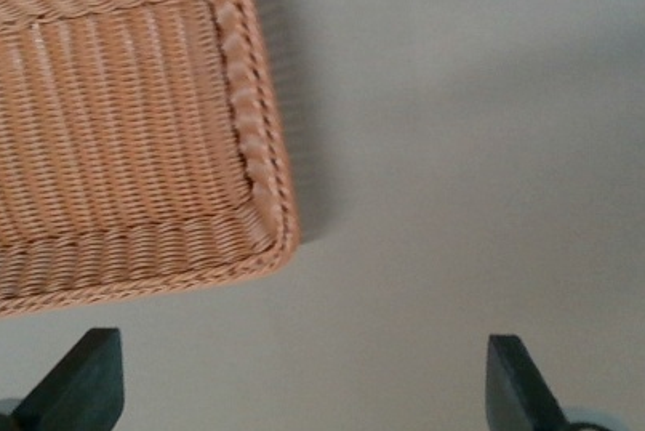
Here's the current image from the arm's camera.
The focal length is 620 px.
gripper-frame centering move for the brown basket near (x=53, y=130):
22 centimetres to the left and 4 centimetres up
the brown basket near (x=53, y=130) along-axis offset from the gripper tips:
33 centimetres
